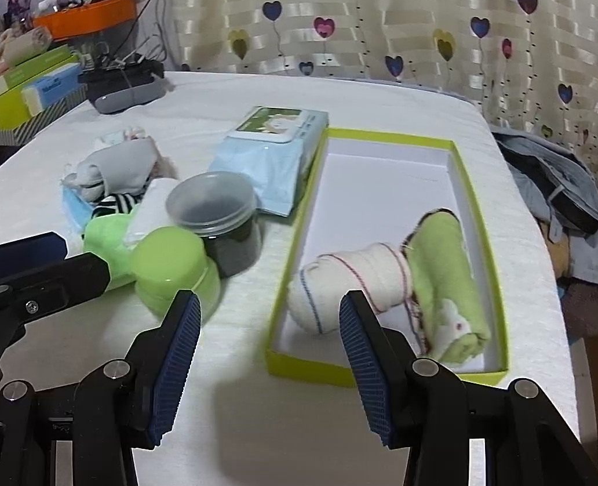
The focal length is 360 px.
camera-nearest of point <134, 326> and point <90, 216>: point <134, 326>
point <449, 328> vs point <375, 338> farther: point <449, 328>
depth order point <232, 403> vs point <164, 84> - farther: point <164, 84>
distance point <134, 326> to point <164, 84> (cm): 56.4
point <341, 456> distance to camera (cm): 18.2
